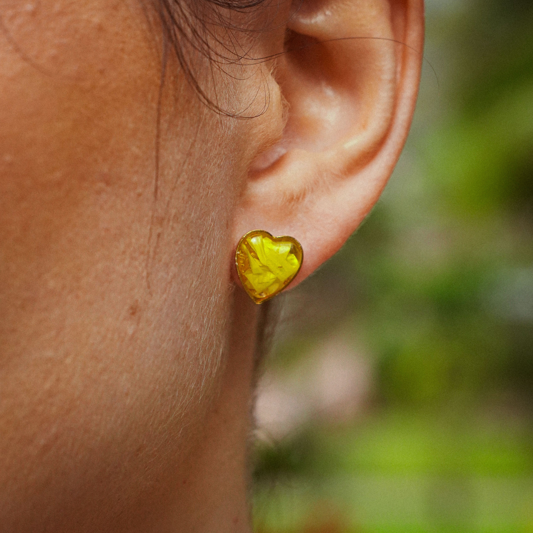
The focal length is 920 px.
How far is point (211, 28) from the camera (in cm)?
15.0
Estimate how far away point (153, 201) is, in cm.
14.1
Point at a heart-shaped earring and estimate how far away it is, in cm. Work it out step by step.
Pixel: (267, 263)
Edges: (247, 292), (285, 236)
Size in pixels = √((285 − 247)² + (292 − 236)²) = 68 px
True size ≈ 1.2 cm
Depth = focal length × true size ÷ size in pixels = 920 × 1.2 ÷ 68 = 16.2 cm
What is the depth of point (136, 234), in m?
0.14
